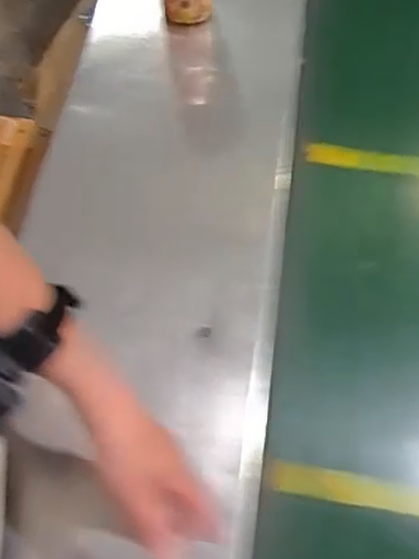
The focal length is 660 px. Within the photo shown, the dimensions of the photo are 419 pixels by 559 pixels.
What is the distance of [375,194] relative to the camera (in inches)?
29.53

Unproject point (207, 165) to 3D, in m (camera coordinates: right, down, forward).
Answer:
(-0.002, -0.132, 0.749)

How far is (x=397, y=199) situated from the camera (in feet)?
2.442

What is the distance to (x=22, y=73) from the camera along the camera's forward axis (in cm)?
149.9

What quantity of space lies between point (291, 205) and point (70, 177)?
260mm

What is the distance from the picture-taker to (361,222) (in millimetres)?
751

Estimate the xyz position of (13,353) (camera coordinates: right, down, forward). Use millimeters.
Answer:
(-129, 47, 441)

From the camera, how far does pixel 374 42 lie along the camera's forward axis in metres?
1.439

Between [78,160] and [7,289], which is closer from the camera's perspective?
[7,289]

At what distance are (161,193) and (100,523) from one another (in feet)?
1.101

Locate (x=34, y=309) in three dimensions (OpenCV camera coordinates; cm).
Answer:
(-11.2, 1.7, 42.4)

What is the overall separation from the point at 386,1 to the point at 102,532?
4.006ft

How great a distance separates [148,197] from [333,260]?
0.219m

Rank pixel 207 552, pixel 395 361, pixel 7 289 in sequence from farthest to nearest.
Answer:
1. pixel 395 361
2. pixel 207 552
3. pixel 7 289

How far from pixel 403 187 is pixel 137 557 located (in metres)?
0.452

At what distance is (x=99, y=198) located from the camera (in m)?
0.750

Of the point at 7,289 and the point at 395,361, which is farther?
the point at 395,361

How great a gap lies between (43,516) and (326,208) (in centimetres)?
42.2

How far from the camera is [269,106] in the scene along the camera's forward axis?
3.913 feet

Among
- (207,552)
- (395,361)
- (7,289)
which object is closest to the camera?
(7,289)

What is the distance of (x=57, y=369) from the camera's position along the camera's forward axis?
0.449 metres

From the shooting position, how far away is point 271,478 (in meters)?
0.648

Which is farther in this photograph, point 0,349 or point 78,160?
point 78,160
